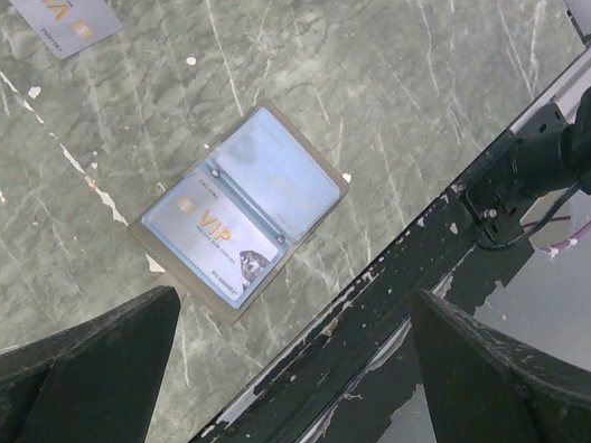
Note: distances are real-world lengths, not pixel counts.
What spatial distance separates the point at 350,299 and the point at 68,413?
12.06 inches

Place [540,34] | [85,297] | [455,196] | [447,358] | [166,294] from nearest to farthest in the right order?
[447,358] → [166,294] → [85,297] → [455,196] → [540,34]

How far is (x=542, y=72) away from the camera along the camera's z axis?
53.0 cm

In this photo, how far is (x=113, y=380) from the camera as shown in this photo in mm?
106

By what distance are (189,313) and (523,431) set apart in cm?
27.6

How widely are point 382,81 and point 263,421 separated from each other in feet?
1.06

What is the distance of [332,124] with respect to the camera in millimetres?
396

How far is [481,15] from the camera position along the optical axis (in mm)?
498

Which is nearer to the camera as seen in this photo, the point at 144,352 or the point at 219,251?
the point at 144,352

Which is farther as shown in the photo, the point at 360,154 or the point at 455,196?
the point at 455,196

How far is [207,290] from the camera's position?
32.4 centimetres

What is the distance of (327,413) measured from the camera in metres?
0.35

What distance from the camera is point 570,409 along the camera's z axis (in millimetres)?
61

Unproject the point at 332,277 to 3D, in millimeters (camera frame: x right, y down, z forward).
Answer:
(32, 49, 374)

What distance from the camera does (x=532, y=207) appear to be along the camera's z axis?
476mm

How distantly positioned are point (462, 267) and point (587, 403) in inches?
15.31

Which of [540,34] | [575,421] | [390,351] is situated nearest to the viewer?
[575,421]

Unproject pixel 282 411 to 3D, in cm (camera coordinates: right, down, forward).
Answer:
(-1.0, 14.9, 33.8)

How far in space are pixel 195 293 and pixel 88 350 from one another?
23.2 cm

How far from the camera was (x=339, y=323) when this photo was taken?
0.37m

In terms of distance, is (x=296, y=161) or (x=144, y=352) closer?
(x=144, y=352)

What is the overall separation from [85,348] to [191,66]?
299 millimetres

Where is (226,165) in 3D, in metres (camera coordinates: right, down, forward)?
(-0.052, -0.043, 0.340)
